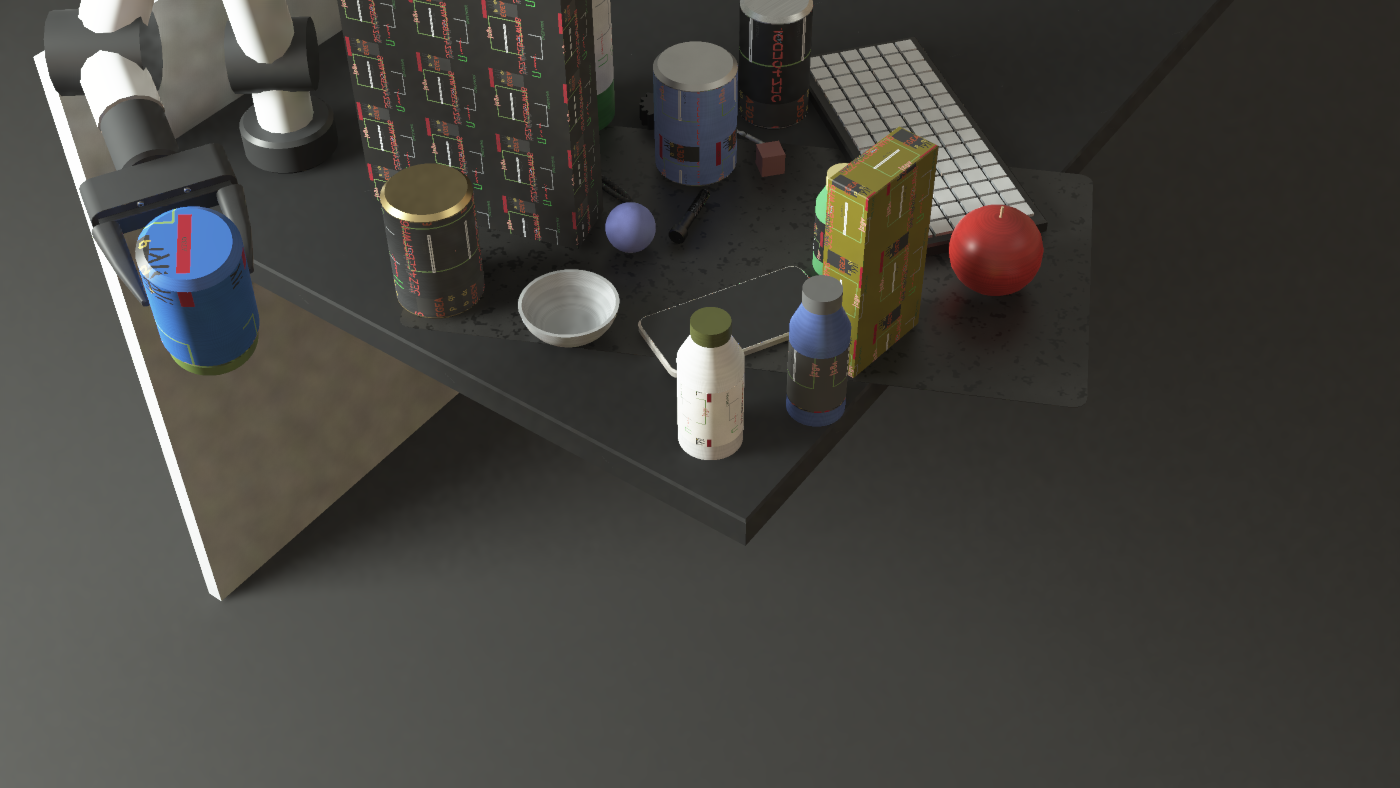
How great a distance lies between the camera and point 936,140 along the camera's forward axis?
1.571 meters

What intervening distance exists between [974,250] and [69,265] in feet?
4.906

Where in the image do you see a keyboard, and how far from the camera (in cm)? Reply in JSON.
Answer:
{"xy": [925, 107], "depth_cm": 160.7}

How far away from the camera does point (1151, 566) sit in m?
2.020

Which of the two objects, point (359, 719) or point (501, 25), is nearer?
point (501, 25)

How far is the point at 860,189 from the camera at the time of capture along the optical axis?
1.255 m

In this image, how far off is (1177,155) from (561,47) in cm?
148.5

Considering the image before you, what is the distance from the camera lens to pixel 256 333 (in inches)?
49.17

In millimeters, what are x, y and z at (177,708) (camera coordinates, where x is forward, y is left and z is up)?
(1884, 571, -344)

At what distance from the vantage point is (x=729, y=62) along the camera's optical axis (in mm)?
1497

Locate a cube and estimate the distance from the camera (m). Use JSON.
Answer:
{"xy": [770, 158], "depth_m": 1.548}

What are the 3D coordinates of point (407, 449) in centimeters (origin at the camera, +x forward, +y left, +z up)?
(215.7, 36.6, -6.9)

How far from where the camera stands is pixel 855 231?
127.6 cm

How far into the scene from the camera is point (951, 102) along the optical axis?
1.612 meters

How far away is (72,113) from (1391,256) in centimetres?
176.6

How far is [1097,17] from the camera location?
5.723 feet

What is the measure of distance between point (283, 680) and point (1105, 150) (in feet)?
4.720

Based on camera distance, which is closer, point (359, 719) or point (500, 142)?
point (500, 142)
